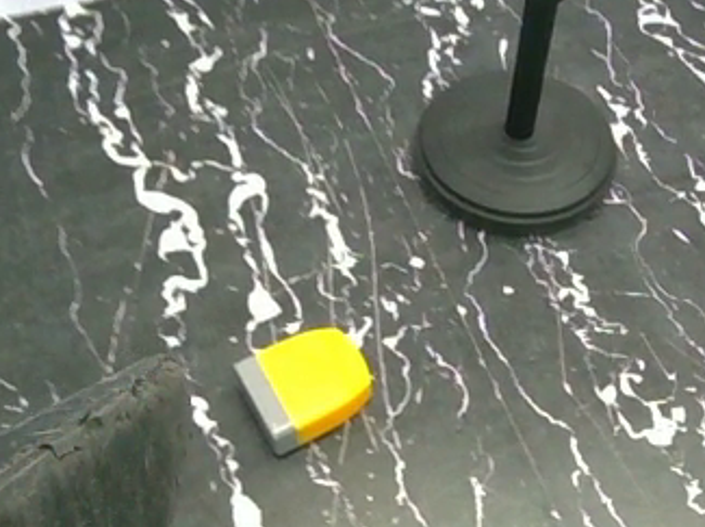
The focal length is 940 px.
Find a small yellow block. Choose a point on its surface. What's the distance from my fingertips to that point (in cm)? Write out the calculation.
Where the fingertips would meet: at (466, 379), depth ~ 14.9 cm
Small yellow block: at (304, 376), depth ~ 41.5 cm
Ahead = object depth - fingertip depth = 41.5 - 14.9 = 26.6 cm
Right of the fingertips ~ -7.6 cm
Down from the fingertips ~ 3.0 cm
Distance = sqrt(ahead**2 + right**2 + down**2) = sqrt(26.6**2 + (-7.6)**2 + 3.0**2) = 27.8 cm
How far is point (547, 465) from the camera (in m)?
0.42
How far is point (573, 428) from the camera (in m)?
0.43
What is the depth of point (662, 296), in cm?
48.1
